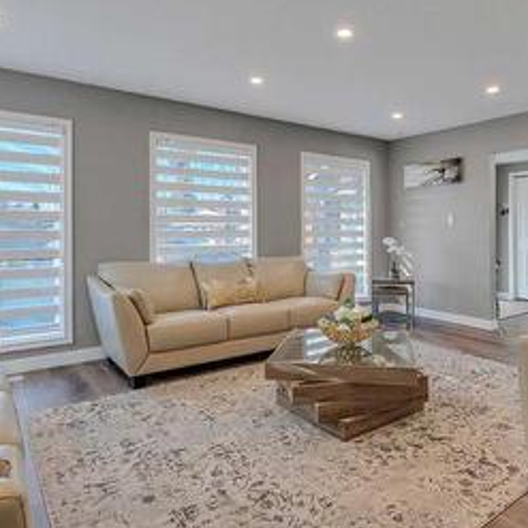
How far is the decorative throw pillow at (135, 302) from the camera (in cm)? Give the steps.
Edge pixels: (121, 287), (151, 323)
Physical span: about 34.7 cm
Span in the image = sqrt((151 - 121)^2 + (323 - 287)^2) = 47 px
Focal length: about 420 px
Distance from the camera = focal length * physical span / span in the image = 420 * 34.7 / 47 = 310.1 cm
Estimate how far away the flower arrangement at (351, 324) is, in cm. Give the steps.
Edge pixels: (328, 339), (371, 309)
Physical span: about 32.9 cm
Span in the image = sqrt((371 - 328)^2 + (339 - 309)^2) = 52 px
Distance from the camera = focal length * physical span / span in the image = 420 * 32.9 / 52 = 265.7 cm
